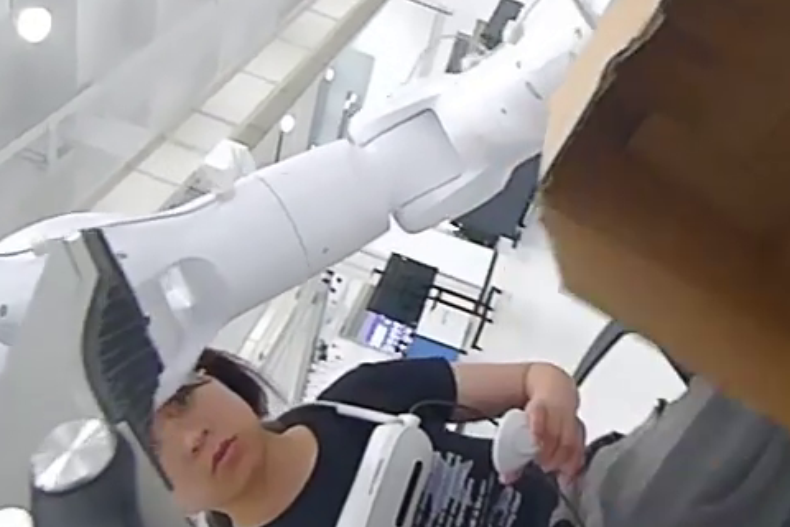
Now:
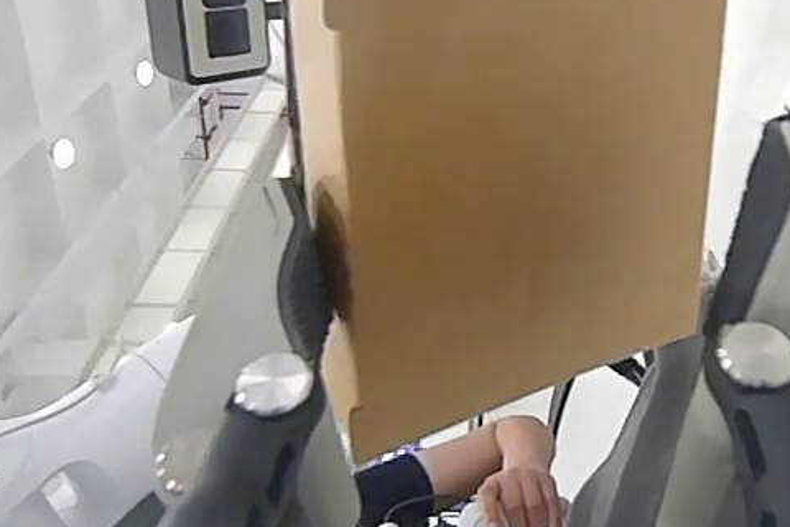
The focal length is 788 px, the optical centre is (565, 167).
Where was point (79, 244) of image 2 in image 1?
[167, 35]
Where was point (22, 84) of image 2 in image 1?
out of view
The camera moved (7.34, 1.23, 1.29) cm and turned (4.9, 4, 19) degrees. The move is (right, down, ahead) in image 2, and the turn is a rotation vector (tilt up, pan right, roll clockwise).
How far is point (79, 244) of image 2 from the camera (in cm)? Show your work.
Same point in image 1: (167, 35)
Lens distortion: too large to triangulate
Estimated depth: about 499.1 cm
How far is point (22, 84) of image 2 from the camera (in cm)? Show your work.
Same point in image 1: out of view, so can't triangulate
Estimated depth: about 449.6 cm
